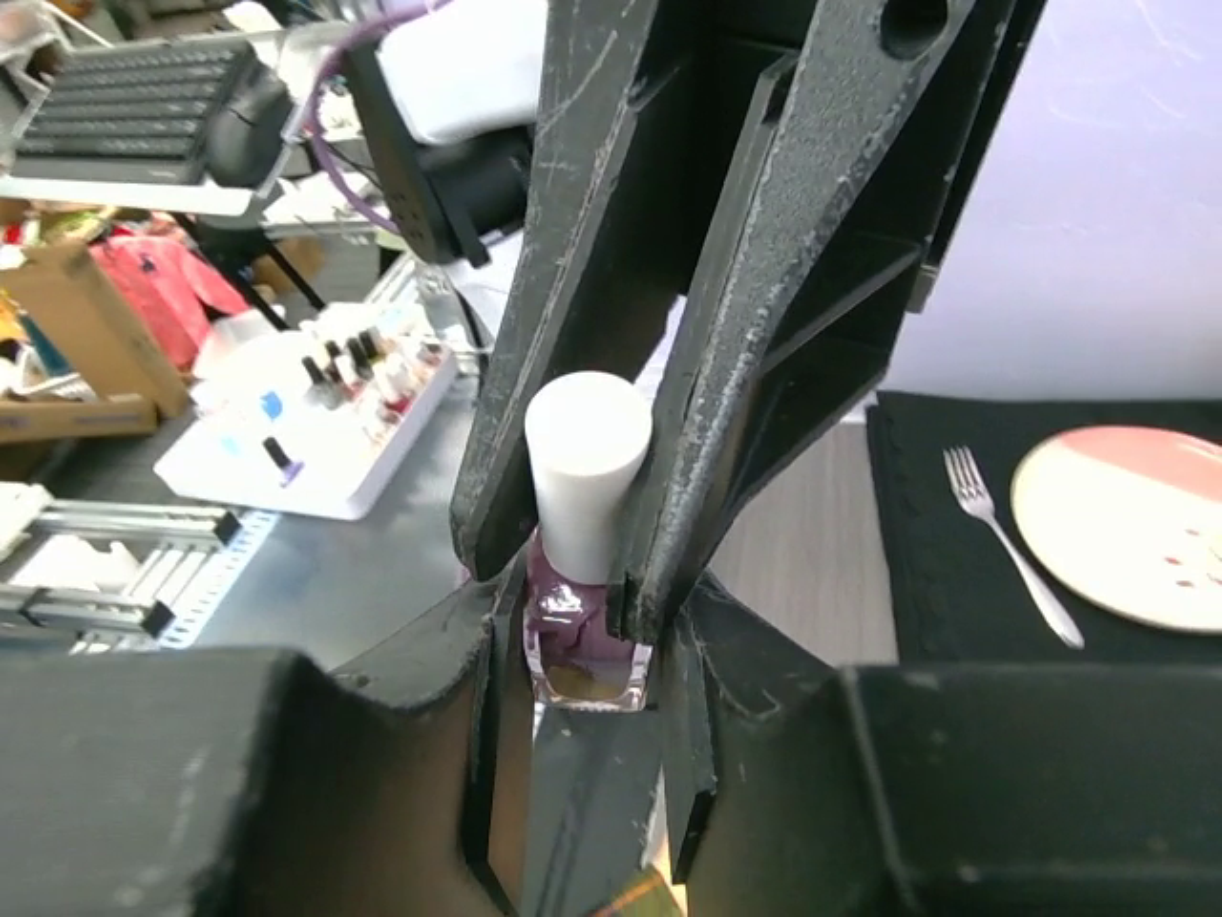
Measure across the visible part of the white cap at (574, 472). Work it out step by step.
Actual size ≈ 1.3 cm
Opposite edges: (531, 459), (626, 488)
Size in the image = √((626 - 531)² + (488 - 459)²) = 99 px
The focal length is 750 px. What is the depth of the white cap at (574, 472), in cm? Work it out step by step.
Distance = focal length · actual size / size in the image = 750 · 1.3 / 99 = 9.8 cm
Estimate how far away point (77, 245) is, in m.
2.14
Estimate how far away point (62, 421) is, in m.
2.18
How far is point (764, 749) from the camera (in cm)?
4.7
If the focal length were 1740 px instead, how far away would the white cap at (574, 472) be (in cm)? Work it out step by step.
Distance = focal length · actual size / size in the image = 1740 · 1.3 / 99 = 22.8 cm
